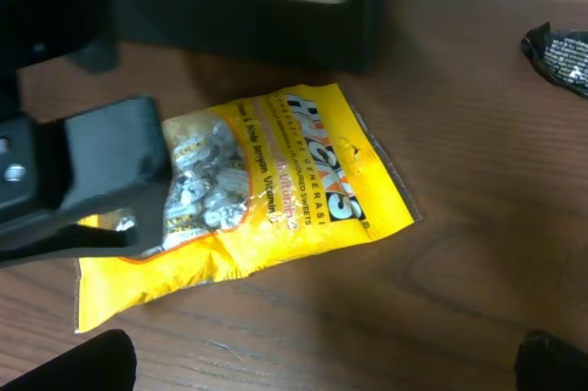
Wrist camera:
> Determine the axial distance between the fingertips and the yellow sweet bag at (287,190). Answer in a sentence.
The yellow sweet bag is 10 cm ahead.
> Does the yellow sweet bag lie on the left-hand or right-hand side of the gripper? Tell me briefly.
Looks like left.
